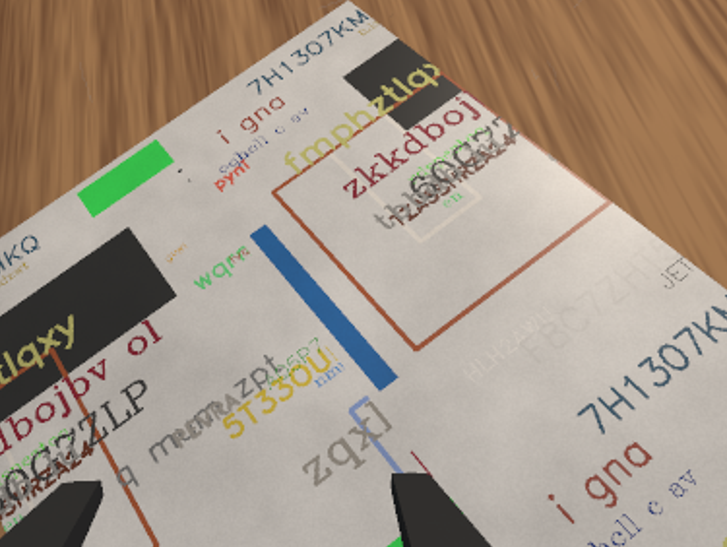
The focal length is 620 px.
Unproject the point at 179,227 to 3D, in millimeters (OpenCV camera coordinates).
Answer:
(-67, -16, 220)

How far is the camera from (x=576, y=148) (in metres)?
0.216

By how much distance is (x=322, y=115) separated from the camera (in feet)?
0.777

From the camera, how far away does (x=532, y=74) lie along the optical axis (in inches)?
9.20

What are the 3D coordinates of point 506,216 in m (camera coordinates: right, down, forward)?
(0.045, -0.018, 0.206)

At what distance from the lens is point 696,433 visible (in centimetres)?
16.8

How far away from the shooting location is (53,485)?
0.583ft

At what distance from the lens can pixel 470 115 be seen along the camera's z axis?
22.8 cm

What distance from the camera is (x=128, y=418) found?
0.186m

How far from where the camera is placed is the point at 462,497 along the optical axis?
0.542ft

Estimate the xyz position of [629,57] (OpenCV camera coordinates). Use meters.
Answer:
(0.091, -0.074, 0.232)

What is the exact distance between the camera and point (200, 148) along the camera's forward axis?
0.776 feet
